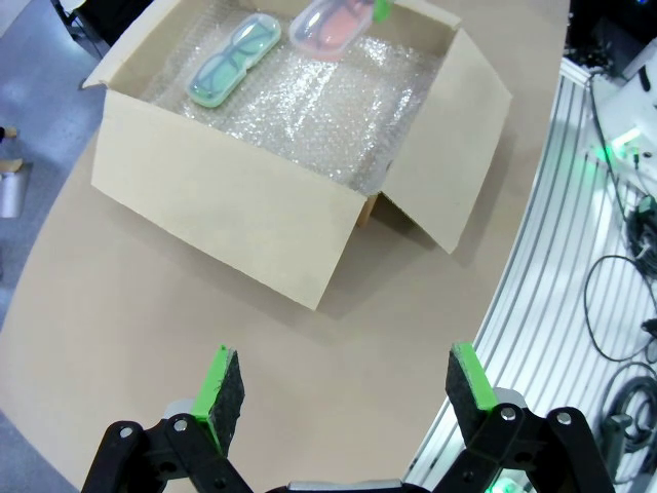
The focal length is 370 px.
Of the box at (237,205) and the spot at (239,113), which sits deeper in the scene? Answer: the spot at (239,113)
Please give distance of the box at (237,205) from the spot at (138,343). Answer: around 21.1 cm
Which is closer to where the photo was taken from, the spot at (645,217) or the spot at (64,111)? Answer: the spot at (645,217)
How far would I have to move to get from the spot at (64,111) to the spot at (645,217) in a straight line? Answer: around 239.5 cm
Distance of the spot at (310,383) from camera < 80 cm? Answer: yes
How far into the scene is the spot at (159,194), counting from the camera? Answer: around 39.0 cm
